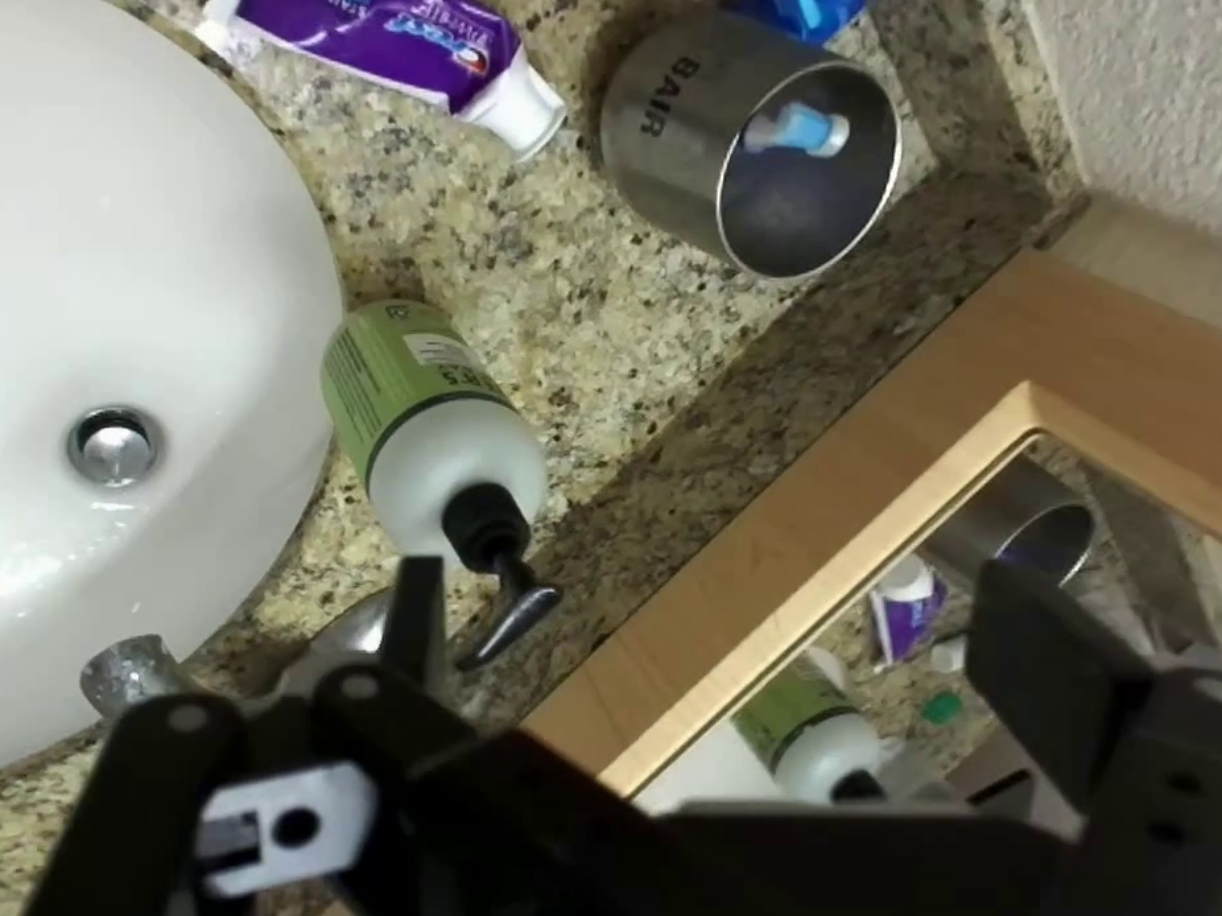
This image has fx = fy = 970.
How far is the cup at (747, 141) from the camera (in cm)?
37.6
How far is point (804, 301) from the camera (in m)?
0.505
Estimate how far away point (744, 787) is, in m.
0.816
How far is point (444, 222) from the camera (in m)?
0.413
